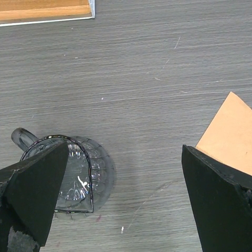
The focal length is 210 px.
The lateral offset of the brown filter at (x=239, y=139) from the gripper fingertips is 0.17 meters to the right.
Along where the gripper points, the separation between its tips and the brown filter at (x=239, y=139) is 0.10 meters.
